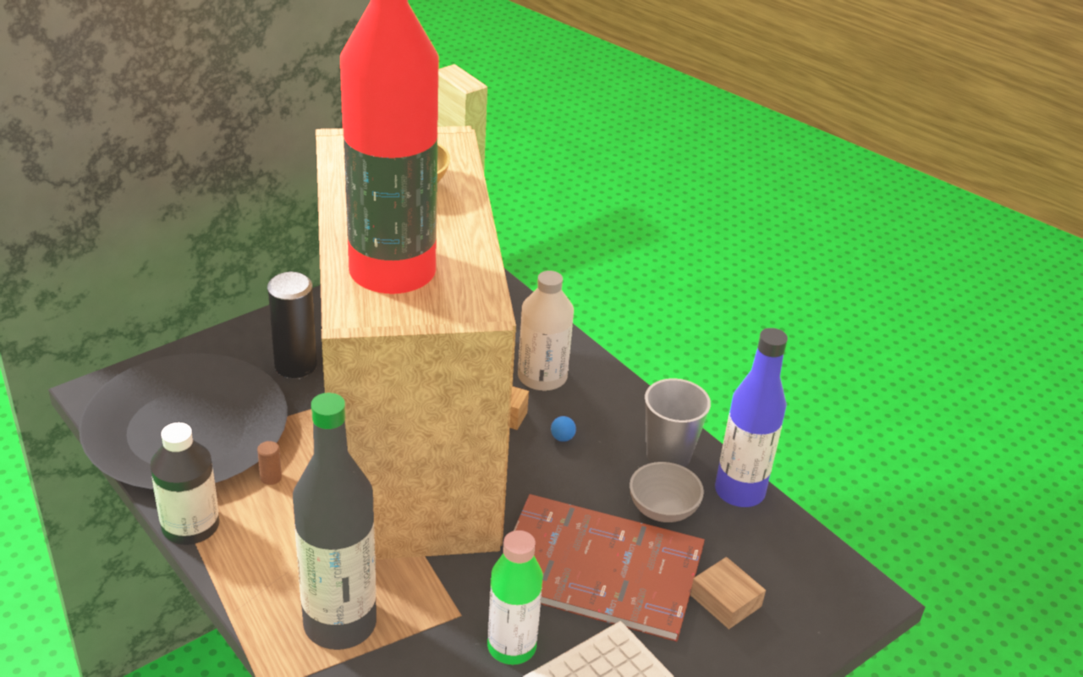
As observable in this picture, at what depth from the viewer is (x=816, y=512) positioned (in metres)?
2.62

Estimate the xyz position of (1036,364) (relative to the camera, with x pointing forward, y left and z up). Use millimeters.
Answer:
(3032, -1144, -60)

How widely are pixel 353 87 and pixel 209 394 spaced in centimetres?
59.2

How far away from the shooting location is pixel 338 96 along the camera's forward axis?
185.3 centimetres

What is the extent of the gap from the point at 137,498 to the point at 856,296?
6.973ft

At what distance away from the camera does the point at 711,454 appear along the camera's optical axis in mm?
1596

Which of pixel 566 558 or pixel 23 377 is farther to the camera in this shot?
pixel 23 377

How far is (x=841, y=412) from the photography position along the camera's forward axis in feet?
9.38

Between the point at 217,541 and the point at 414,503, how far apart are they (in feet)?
0.76

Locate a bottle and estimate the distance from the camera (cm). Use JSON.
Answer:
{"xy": [184, 487], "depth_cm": 137.9}

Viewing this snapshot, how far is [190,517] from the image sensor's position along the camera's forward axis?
4.617 feet

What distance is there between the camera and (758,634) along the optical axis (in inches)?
54.55

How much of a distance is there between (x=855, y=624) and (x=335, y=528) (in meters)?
0.57

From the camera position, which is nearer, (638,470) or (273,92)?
(638,470)

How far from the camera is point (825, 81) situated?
3.75 metres

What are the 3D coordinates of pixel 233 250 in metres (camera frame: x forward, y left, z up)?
(1.881, 0.440, 0.127)

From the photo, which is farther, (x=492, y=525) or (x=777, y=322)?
(x=777, y=322)

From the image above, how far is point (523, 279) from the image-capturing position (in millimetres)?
3167
